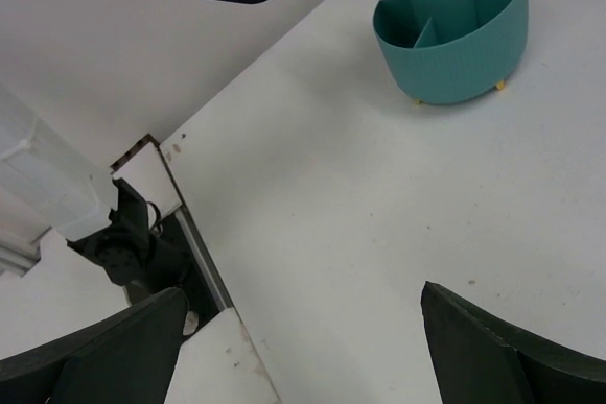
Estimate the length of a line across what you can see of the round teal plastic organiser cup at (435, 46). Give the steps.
True size ≈ 14.7 cm
Opposite edges: (380, 46), (525, 46)
Size in the image = 525 - 380 = 145 px
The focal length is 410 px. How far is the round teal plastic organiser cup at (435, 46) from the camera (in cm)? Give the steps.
Depth = focal length × true size / size in the image = 410 × 14.7 / 145 = 41.6 cm
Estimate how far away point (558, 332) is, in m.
0.31
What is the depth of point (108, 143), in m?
0.70
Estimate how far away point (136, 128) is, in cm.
70.8
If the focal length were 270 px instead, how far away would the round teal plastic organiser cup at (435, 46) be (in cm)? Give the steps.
Depth = focal length × true size / size in the image = 270 × 14.7 / 145 = 27.4 cm
